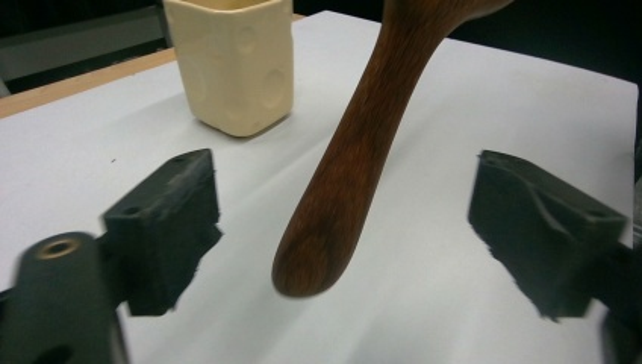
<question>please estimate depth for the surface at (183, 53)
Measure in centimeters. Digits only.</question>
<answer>26.9</answer>
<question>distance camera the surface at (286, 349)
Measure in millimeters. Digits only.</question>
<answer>167</answer>
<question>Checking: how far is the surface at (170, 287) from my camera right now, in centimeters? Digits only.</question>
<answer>7.4</answer>
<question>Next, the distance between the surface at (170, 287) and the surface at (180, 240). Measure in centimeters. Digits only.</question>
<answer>1.1</answer>
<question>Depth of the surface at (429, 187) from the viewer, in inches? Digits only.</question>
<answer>10.4</answer>
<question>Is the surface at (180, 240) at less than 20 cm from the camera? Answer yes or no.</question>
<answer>Yes.</answer>
